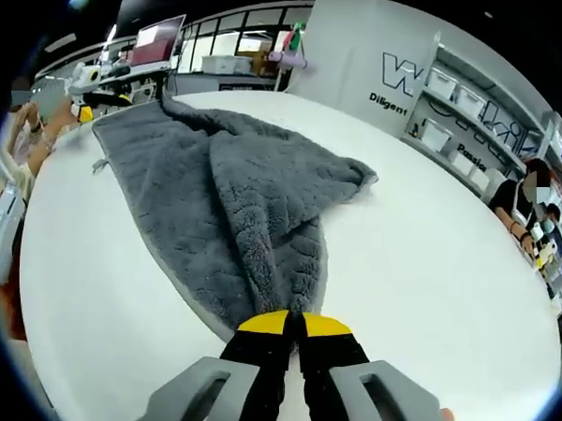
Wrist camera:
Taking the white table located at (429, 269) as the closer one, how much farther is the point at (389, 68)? roughly 60.2 inches
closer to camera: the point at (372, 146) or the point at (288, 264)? the point at (288, 264)
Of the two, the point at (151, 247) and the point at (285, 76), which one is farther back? the point at (285, 76)
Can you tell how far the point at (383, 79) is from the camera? roughly 72.0 inches
